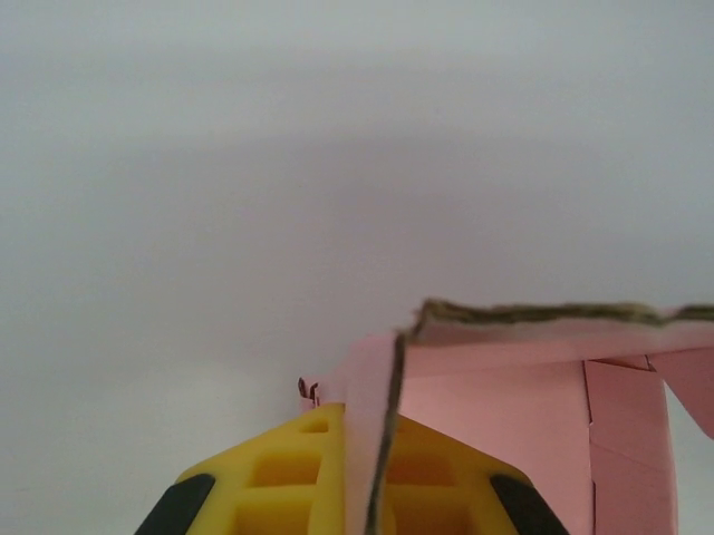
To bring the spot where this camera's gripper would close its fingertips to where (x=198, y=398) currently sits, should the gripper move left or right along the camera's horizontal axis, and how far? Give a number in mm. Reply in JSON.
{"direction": "left", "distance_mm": 81}

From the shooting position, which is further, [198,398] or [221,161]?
[221,161]

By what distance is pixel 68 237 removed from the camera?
0.789 ft

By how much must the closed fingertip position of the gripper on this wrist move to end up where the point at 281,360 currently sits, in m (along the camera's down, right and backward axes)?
(0.015, -0.040, -0.142)

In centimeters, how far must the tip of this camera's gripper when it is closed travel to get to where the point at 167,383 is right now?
16.4

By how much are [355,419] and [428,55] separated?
318mm

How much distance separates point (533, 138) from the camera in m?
0.317

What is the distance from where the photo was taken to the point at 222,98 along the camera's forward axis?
0.288 meters

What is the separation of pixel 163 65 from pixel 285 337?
20.1cm

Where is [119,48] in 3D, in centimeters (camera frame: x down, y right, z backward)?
(-14.7, -15.6, -29.0)

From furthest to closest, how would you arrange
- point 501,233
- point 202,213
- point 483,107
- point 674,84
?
point 674,84 → point 483,107 → point 501,233 → point 202,213

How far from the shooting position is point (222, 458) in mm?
69

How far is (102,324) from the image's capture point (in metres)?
0.227

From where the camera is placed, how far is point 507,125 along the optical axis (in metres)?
0.317

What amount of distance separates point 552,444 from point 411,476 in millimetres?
197

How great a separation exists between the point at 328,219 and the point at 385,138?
74 mm

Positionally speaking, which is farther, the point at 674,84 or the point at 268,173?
the point at 674,84

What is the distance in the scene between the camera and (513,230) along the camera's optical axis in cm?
28.6

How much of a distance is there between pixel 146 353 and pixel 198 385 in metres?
0.032

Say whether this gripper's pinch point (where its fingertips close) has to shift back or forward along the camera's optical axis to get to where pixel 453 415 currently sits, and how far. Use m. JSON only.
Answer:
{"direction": "forward", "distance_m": 0.140}

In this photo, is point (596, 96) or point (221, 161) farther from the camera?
point (596, 96)

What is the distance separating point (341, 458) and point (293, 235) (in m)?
0.202

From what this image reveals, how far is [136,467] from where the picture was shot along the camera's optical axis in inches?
8.16

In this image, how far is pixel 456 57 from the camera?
334 millimetres

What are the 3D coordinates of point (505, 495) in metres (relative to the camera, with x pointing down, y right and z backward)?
(0.031, 0.021, -0.059)

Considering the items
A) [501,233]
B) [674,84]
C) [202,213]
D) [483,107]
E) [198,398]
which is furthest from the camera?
[674,84]

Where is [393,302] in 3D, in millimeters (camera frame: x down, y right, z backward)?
(20, 23, -256)
